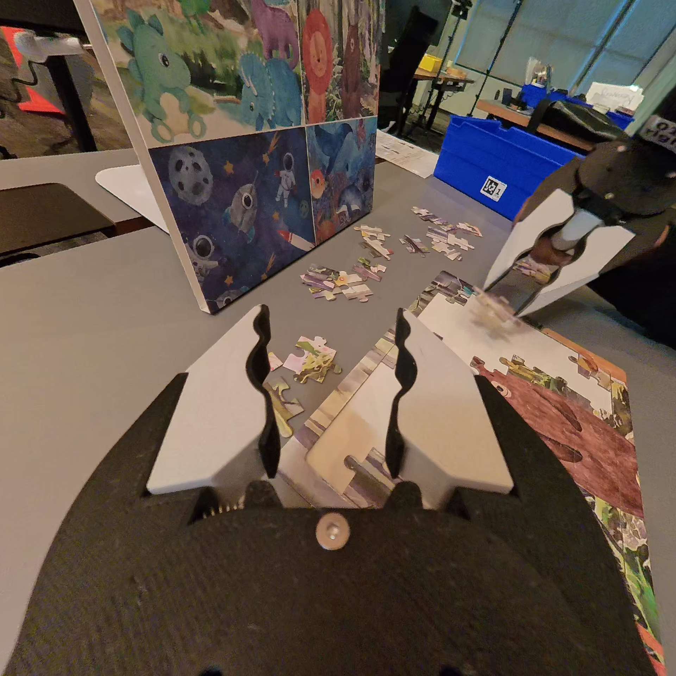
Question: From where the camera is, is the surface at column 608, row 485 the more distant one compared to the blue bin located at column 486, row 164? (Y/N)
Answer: N.

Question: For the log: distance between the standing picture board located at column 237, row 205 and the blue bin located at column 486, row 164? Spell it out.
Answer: Fifty-two centimetres.

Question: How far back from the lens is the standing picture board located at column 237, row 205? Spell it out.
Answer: Twenty-one centimetres.

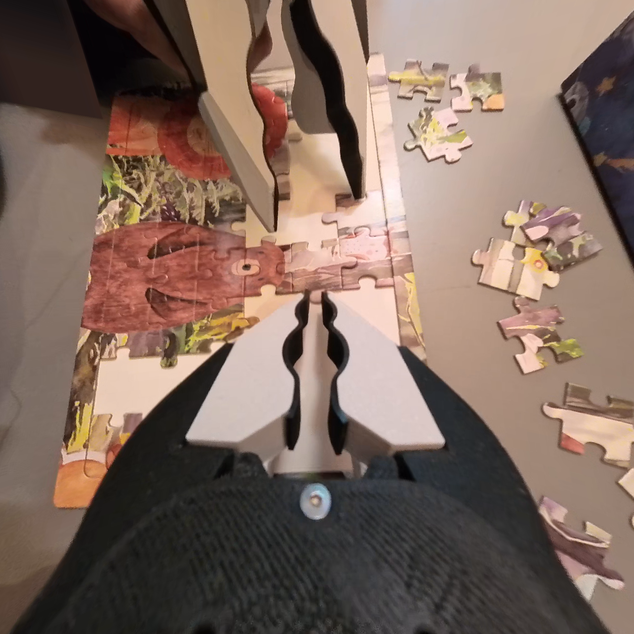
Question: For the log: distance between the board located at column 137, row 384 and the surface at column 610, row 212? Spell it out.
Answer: Thirty-one centimetres.

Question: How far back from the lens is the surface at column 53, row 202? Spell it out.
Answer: Twenty centimetres.

